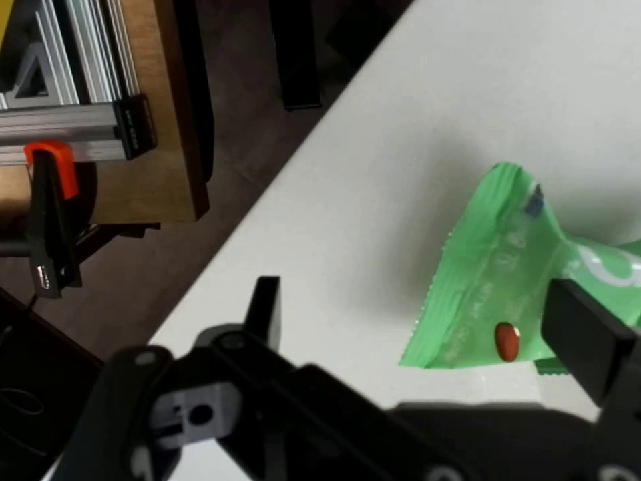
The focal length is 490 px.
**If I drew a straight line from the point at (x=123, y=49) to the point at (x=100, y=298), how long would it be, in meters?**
~1.238 meters

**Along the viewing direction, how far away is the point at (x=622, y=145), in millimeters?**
~176 millimeters

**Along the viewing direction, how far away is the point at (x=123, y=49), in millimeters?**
~326 millimeters

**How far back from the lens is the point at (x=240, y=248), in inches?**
~8.7 inches

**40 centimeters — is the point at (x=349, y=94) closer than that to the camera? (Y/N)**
Y

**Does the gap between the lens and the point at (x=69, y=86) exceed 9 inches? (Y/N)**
Y

